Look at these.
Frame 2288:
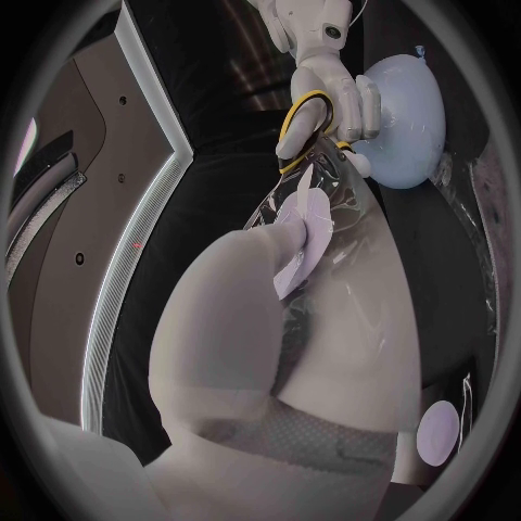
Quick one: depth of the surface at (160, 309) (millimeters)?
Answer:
approx. 822 millimeters
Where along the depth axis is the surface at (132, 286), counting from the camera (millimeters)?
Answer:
approx. 986 millimeters
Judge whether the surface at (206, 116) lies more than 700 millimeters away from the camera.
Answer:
yes
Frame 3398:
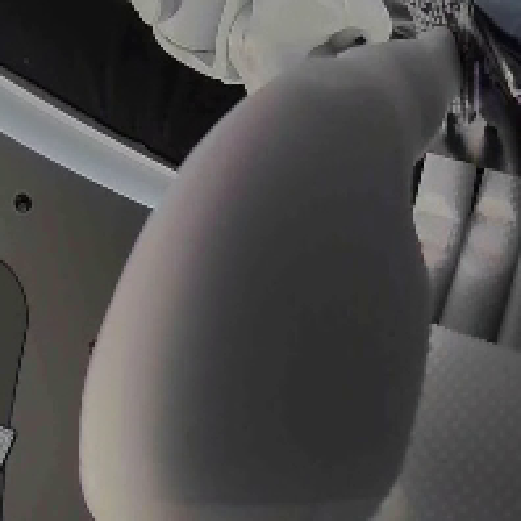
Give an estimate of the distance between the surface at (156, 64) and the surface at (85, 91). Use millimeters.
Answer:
approx. 391 millimeters
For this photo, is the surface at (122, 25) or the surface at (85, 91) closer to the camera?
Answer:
the surface at (122, 25)
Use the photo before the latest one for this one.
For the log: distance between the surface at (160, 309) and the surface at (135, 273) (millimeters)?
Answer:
approx. 532 millimeters
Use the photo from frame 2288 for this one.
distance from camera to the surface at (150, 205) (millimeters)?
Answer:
approx. 1117 millimeters
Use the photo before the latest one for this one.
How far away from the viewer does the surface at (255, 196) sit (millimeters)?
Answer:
approx. 915 millimeters
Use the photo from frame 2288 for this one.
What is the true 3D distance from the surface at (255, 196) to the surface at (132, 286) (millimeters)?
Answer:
approx. 1203 millimeters
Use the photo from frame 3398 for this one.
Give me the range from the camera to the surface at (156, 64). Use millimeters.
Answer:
approx. 1390 millimeters
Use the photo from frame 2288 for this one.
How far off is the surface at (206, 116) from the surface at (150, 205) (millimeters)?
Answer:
approx. 879 millimeters
